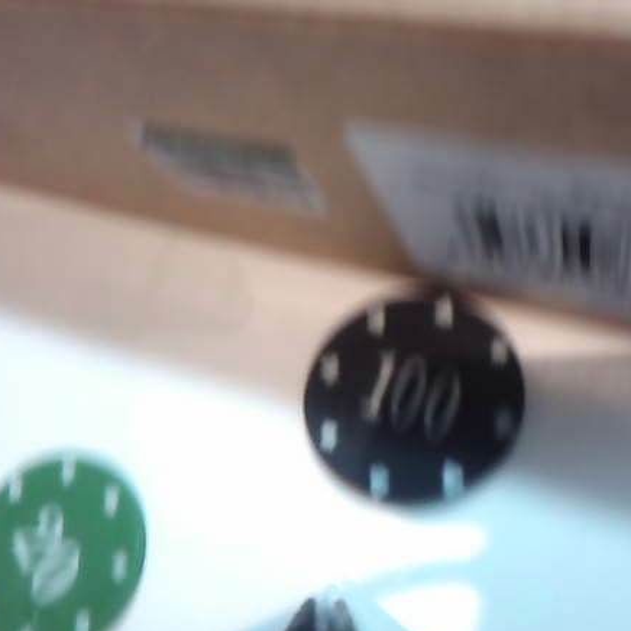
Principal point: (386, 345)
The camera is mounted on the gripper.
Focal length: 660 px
Query: How far is the black chip from the closed-fingertip point along each camera axis (x right, y down, z forward)? Report x, y, z in inches, measured from the fingertips.
Result: [0.5, -1.1, 0.7]
